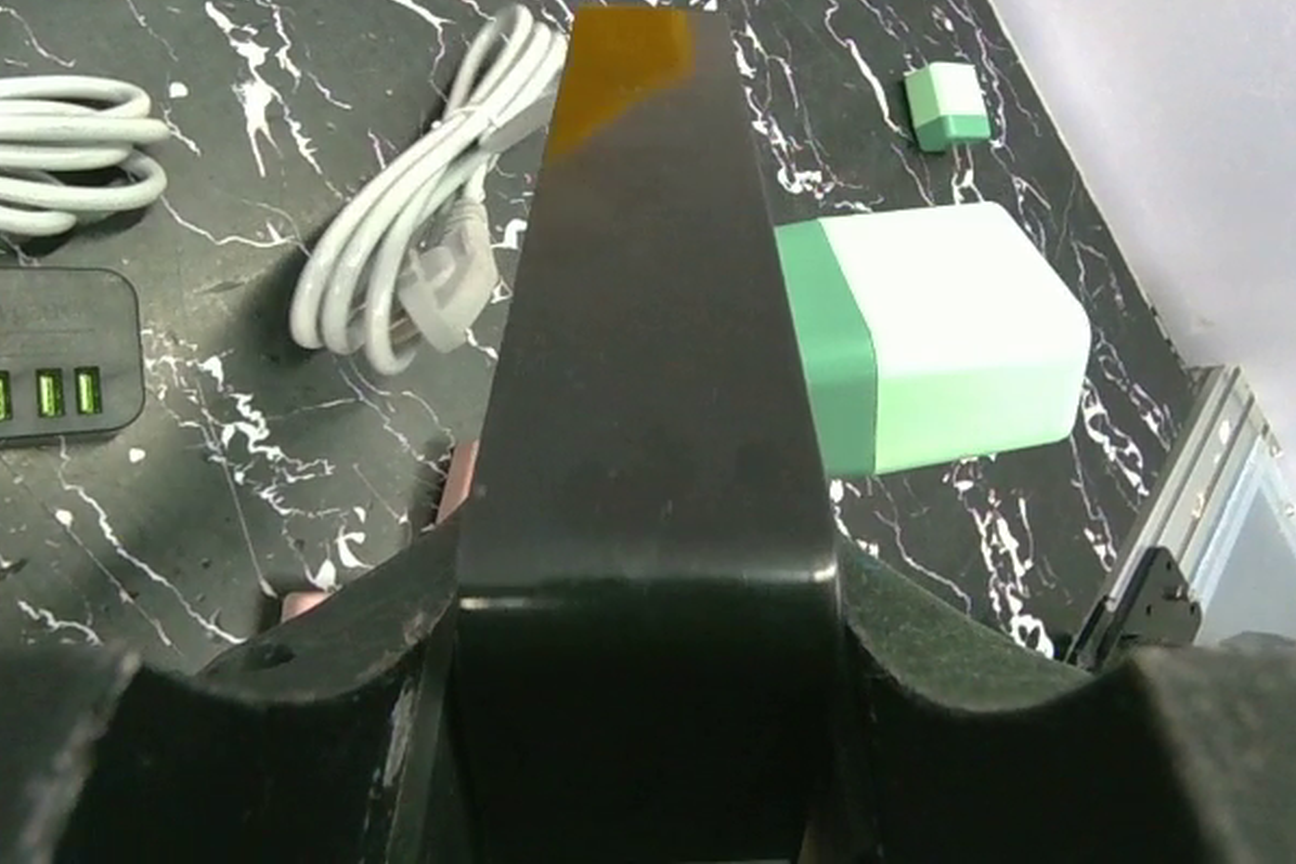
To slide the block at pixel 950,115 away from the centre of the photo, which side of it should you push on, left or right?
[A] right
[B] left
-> [B] left
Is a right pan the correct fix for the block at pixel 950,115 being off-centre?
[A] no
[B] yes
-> [B] yes
